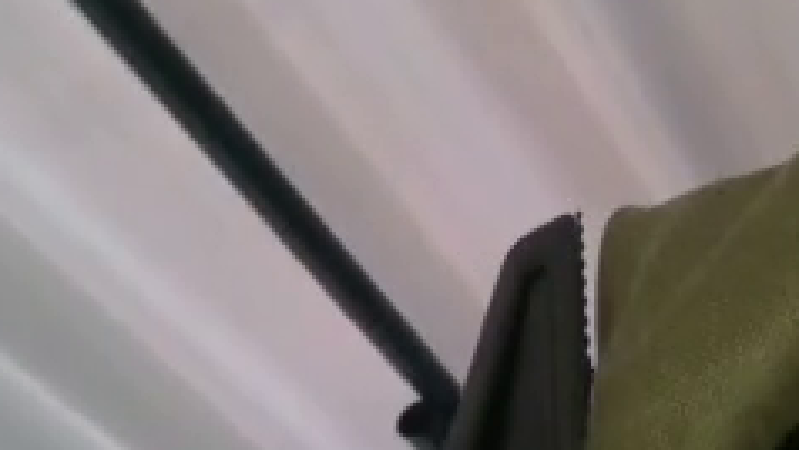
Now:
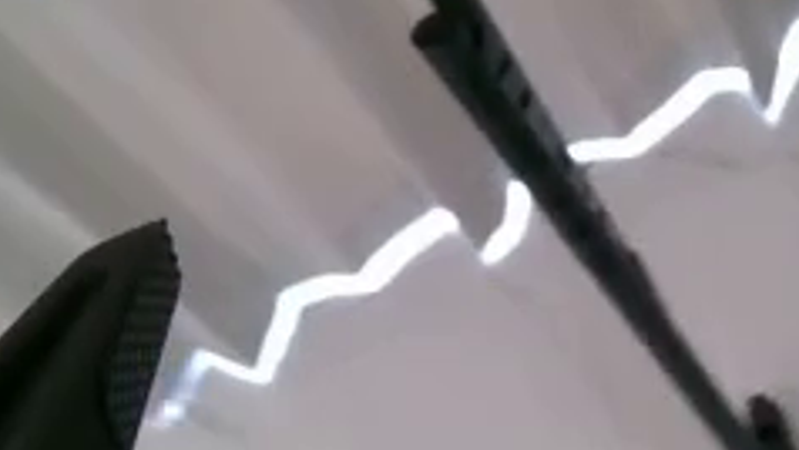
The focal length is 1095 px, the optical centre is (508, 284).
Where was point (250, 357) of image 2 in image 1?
out of view
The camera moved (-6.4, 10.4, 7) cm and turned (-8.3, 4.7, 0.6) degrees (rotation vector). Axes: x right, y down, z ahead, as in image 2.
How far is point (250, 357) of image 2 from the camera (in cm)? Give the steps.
Match in image 1: out of view, so can't triangulate
Estimated depth ≈ 150.1 cm
